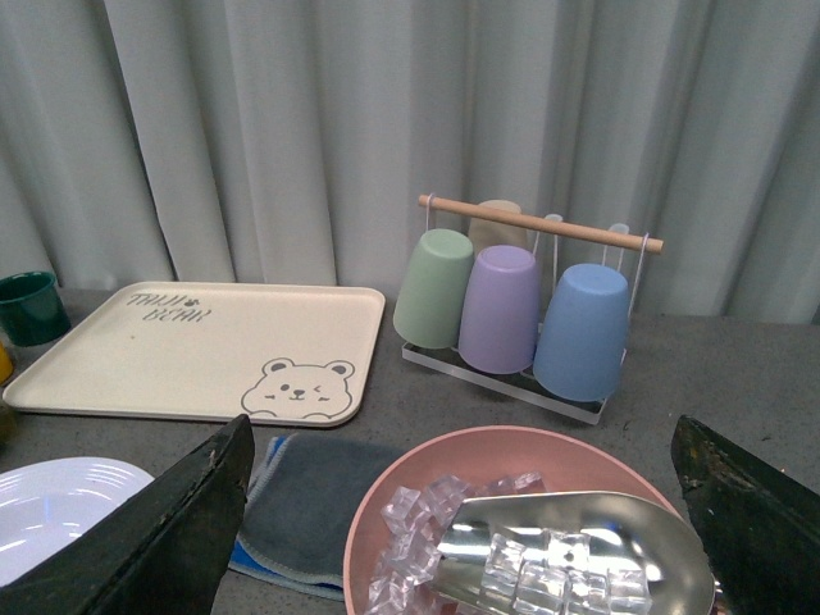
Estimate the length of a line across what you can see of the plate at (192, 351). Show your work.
Physical span ≈ 38.9 cm
Opposite edges: (54, 346), (371, 358)
Span in pixels = √((371 − 54)² + (358 − 346)²) = 317 px
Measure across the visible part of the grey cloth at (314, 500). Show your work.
Physical span ≈ 12.7 cm
Opposite edges: (284, 585), (337, 437)
Span in pixels = √((337 − 284)² + (585 − 437)²) = 157 px
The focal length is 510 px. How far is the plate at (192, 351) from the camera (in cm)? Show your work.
Distance = focal length × physical span ÷ span in pixels = 510 × 38.9 ÷ 317 = 62.6 cm
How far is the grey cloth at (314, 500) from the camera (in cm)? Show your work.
Distance = focal length × physical span ÷ span in pixels = 510 × 12.7 ÷ 157 = 41.3 cm
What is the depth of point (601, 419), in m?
0.51
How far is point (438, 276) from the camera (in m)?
0.48
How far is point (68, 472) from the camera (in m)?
0.43
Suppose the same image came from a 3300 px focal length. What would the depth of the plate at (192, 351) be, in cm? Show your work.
Distance = focal length × physical span ÷ span in pixels = 3300 × 38.9 ÷ 317 = 405.0 cm
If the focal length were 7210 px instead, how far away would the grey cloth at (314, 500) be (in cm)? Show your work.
Distance = focal length × physical span ÷ span in pixels = 7210 × 12.7 ÷ 157 = 583.2 cm
